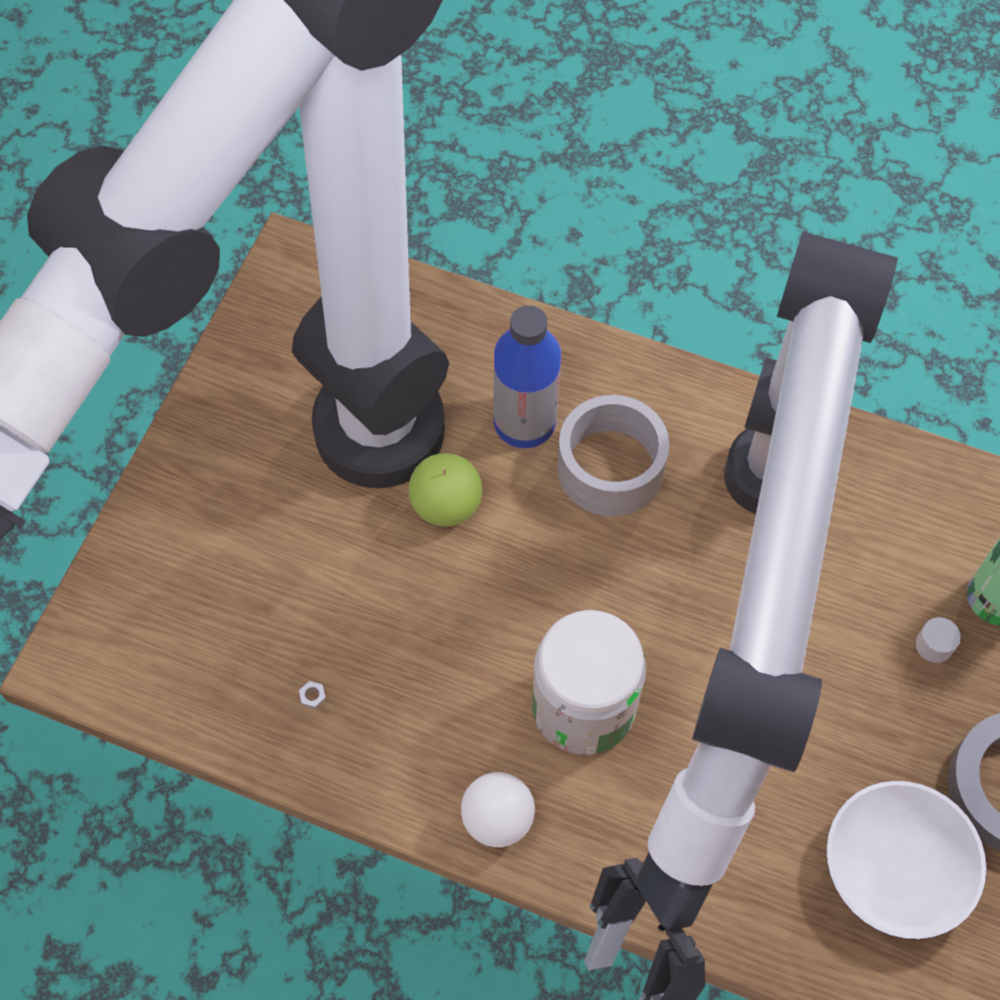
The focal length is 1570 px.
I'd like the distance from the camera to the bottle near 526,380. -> About 1.29 m.
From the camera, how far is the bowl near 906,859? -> It's about 1.22 m away.
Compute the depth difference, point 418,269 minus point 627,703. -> 0.29 m farther.
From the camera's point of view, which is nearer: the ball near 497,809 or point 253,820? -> That's the ball near 497,809.
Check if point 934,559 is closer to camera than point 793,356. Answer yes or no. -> no
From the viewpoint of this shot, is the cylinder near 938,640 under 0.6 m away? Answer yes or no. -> no
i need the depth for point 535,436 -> About 1.37 m from the camera.
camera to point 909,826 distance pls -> I'd say 1.23 m.
